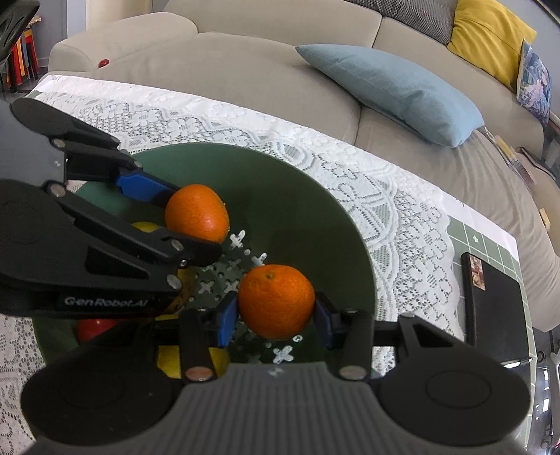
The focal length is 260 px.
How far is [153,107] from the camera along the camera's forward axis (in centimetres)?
36.3

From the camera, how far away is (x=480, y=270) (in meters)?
0.270

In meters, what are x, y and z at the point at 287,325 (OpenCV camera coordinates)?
(0.005, 0.045, 0.127)

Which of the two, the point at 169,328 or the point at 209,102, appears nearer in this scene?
the point at 169,328

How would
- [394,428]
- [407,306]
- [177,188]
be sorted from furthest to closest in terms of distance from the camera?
[407,306] → [177,188] → [394,428]

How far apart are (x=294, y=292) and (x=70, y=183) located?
0.288 metres

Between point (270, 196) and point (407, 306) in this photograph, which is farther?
point (407, 306)

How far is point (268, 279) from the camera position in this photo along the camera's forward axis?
0.438 feet

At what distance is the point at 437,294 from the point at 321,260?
0.167 m

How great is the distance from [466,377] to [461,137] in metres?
0.539

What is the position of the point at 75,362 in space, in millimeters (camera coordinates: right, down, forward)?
(-53, 33, 48)

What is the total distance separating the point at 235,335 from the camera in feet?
0.609

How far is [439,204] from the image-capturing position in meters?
0.357

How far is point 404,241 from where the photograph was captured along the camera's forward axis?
286 mm

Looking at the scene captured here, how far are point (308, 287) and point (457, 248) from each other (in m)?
0.291

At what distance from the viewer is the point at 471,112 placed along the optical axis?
1.548 ft

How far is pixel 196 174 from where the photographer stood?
0.194 m
